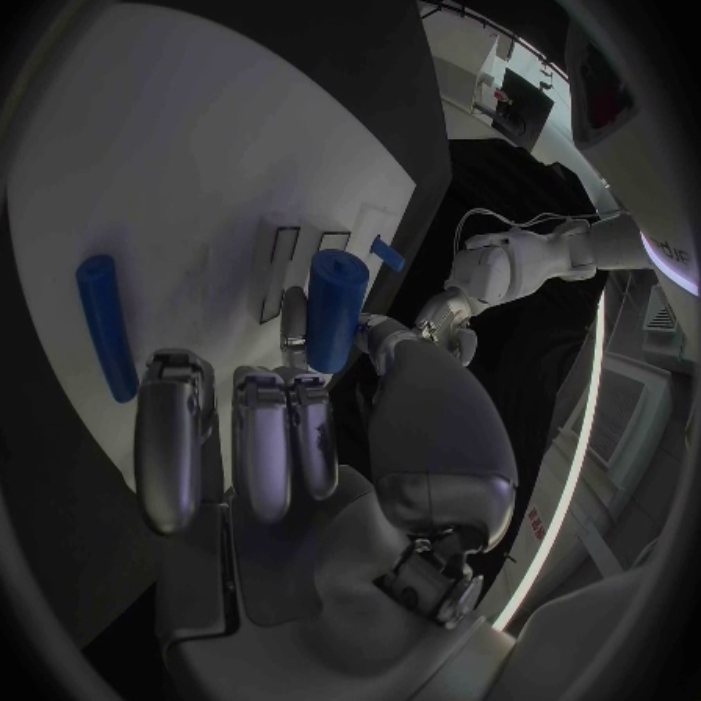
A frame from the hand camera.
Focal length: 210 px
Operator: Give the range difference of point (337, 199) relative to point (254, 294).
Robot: 22 mm
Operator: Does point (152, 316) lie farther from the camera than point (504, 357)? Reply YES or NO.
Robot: NO
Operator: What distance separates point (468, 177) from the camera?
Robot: 911 mm
